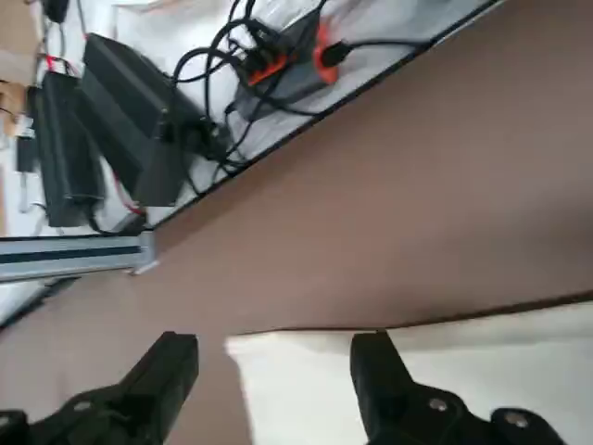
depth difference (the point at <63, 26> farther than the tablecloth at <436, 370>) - 47.6 centimetres
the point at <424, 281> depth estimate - 23.5 centimetres
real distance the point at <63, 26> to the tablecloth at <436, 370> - 87.9 centimetres
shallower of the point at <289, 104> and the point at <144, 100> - The point at <289, 104>
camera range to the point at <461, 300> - 22.0 centimetres
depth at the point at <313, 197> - 29.7 centimetres
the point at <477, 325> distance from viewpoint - 21.3 centimetres
